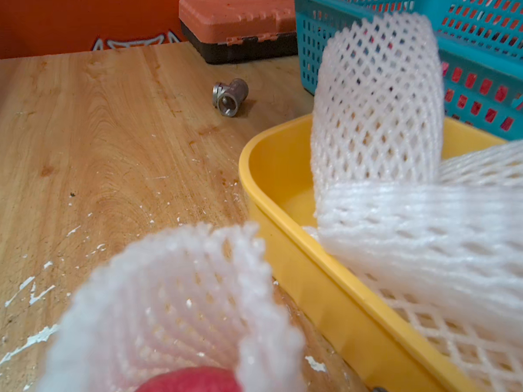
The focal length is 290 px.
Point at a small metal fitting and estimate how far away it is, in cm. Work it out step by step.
Pixel: (230, 99)
Opposite edges: (218, 110), (238, 78)
Size in the image = sqrt((238 - 218)^2 + (110 - 78)^2) = 38 px
Real size: about 4.5 cm
Depth = focal length * real size / size in the image = 290 * 4.5 / 38 = 34.3 cm
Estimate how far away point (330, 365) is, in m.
0.157
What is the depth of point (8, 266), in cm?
20.2
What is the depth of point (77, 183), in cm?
26.5
